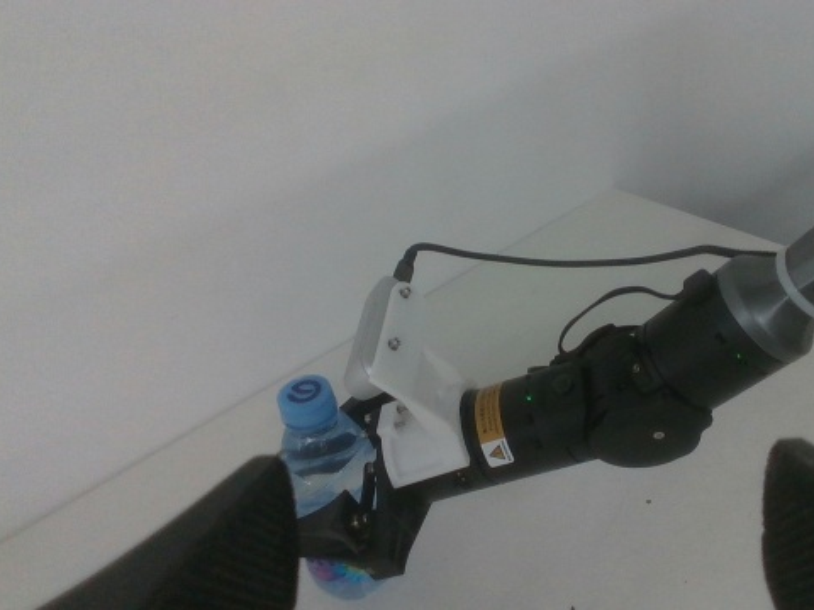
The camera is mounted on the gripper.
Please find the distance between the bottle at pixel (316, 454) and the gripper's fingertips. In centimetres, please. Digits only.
34.3
